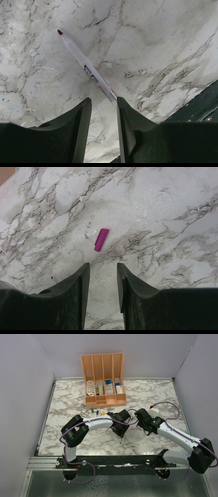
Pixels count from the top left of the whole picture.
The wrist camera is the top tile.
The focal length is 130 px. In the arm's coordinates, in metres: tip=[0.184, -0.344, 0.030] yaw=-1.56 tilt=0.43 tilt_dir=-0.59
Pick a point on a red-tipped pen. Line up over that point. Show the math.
Red-tipped pen: at (85, 62)
Going straight down, the gripper lands at: (101, 92)
Gap right in the picture ≈ -0.016 m
Gap up in the picture ≈ 0.040 m
Picture right, in the arm's axes = (cos(yaw), sin(yaw)) = (cos(-1.56), sin(-1.56)) = (0.011, -1.000)
Picture up, in the arm's axes = (-sin(yaw), cos(yaw)) = (1.000, 0.011)
Move = gap right · picture right + gap up · picture up = -0.016 · (0.011, -1.000) + 0.040 · (1.000, 0.011) = (0.040, 0.016) m
Target = tip + move = (0.184, -0.344) + (0.040, 0.016) = (0.224, -0.328) m
Length of the move = √(0.040² + 0.016²) = 0.043 m
Lined up before moving (within 0.02 m)? 0.043 ≥ 0.02, so no
